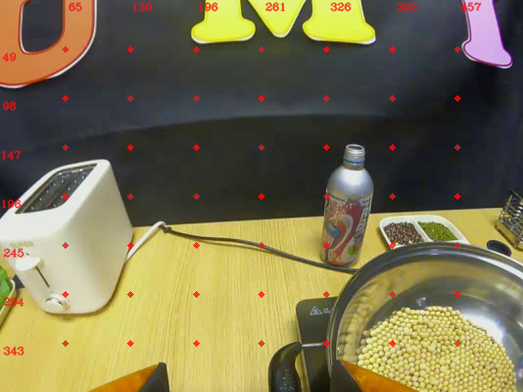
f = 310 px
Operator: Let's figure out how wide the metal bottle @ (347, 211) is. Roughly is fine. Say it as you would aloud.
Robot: Six centimetres
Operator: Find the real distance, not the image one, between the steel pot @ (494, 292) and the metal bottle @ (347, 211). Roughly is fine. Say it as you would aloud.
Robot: Twenty-one centimetres
